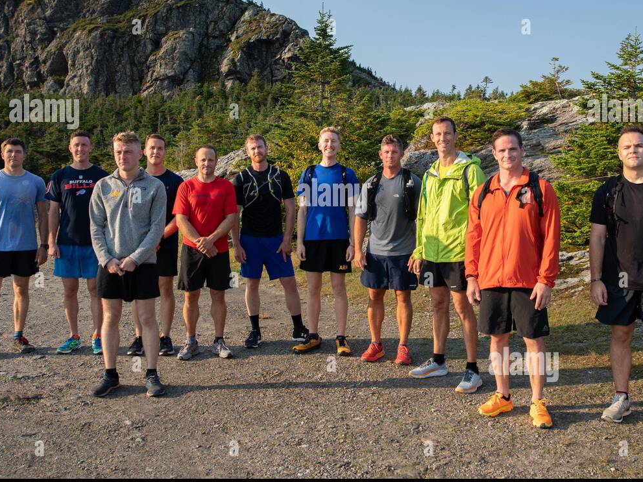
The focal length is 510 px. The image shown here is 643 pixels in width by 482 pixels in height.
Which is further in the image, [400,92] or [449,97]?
[400,92]

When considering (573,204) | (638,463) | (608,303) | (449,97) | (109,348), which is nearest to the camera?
(638,463)

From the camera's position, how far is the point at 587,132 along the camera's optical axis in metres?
10.5

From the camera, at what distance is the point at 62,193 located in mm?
6171

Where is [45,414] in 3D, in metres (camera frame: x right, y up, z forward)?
(-2.36, -1.48, 4.46)

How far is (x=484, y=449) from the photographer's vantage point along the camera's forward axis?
3712 mm

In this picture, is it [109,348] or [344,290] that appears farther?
[344,290]

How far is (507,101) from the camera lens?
23469 millimetres

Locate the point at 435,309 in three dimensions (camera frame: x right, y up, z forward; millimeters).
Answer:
(1154, -692, 5147)

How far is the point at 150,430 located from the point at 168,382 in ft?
3.63

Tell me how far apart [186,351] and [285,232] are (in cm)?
182

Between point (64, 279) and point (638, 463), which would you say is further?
point (64, 279)

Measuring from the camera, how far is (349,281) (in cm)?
1067

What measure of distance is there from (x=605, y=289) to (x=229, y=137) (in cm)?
3259

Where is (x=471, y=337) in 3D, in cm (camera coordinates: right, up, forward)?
(142, -91, 483)

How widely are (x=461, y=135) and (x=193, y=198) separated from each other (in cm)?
1286

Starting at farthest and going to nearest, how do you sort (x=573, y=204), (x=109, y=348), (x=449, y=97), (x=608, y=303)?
(x=449, y=97) → (x=573, y=204) → (x=109, y=348) → (x=608, y=303)

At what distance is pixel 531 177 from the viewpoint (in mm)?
4115

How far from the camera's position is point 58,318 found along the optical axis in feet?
26.2

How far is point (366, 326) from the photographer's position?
7452mm

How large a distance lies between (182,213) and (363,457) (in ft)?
11.2

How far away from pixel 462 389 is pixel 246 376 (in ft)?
7.23
